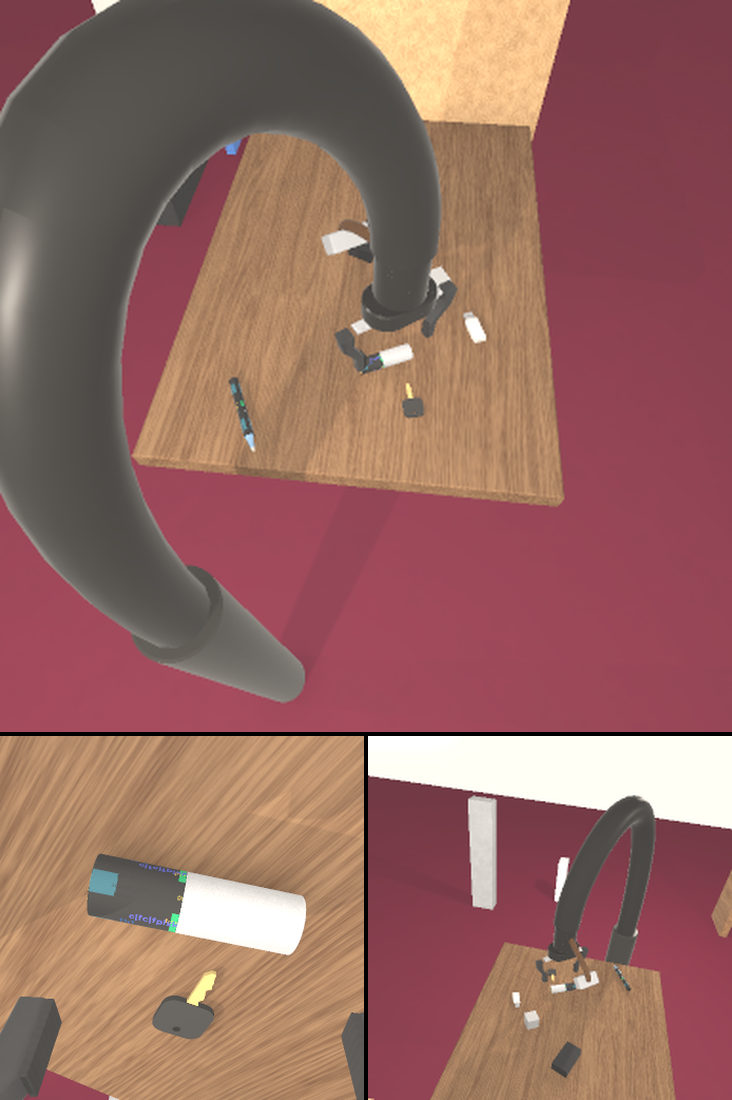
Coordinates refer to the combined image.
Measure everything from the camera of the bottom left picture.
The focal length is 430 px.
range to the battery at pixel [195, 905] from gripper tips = 35 mm
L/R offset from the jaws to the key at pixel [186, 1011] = 7 mm to the left
